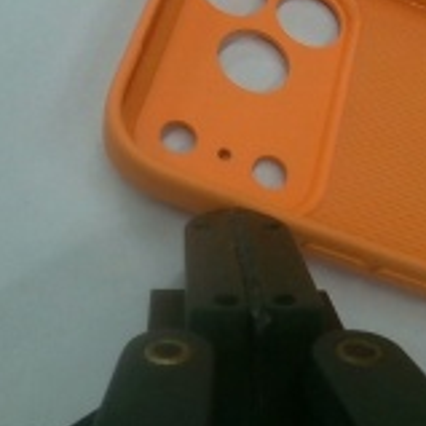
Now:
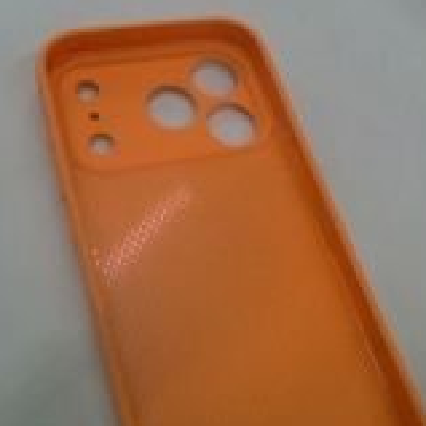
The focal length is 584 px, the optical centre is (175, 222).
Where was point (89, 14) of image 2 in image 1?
out of view
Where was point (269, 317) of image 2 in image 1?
out of view
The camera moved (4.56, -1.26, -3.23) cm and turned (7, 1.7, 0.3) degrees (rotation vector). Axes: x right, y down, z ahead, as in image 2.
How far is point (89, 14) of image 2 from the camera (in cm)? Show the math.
Match in image 1: out of view, so can't triangulate
Depth by eye ≈ 20.8 cm
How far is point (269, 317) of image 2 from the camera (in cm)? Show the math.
Match in image 1: out of view, so can't triangulate
Depth by eye ≈ 16.3 cm
